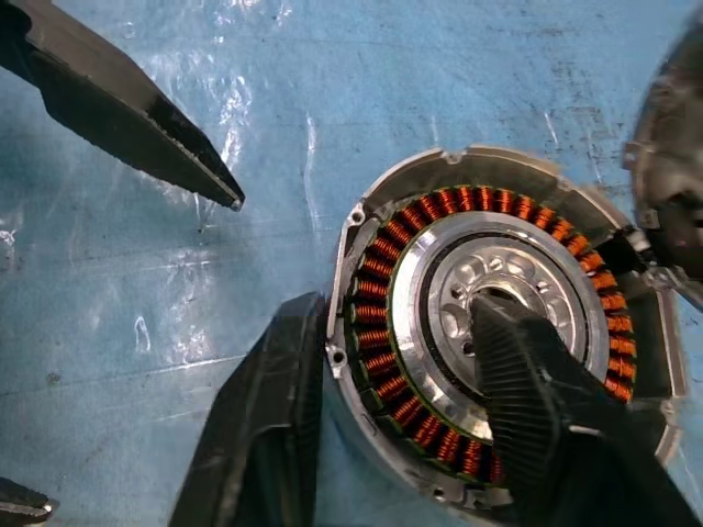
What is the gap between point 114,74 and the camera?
0.095 m

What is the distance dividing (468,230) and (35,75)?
0.105 meters

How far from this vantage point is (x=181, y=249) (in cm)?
12.5

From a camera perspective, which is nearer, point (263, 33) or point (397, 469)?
point (397, 469)

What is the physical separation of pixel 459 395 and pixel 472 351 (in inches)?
0.41

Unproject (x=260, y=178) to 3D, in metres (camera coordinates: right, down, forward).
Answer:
(-0.027, -0.027, 0.138)

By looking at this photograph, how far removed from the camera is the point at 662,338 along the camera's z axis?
10.9 cm

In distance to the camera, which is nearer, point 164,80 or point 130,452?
point 130,452

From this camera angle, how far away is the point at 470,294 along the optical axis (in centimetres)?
10.5

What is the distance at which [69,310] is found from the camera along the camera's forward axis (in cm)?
11.3

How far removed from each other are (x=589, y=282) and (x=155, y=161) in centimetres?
11.4

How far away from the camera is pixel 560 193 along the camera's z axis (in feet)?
0.399

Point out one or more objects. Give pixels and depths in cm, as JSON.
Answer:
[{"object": "motor housing", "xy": [379, 362], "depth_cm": 9.9}]

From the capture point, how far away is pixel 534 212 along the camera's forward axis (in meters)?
0.119

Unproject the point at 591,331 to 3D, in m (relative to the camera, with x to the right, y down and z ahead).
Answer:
(0.061, 0.017, 0.107)

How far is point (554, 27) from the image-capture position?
7.94 inches

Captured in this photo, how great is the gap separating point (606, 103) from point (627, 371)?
135 mm

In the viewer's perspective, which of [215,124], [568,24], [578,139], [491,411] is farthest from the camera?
[568,24]
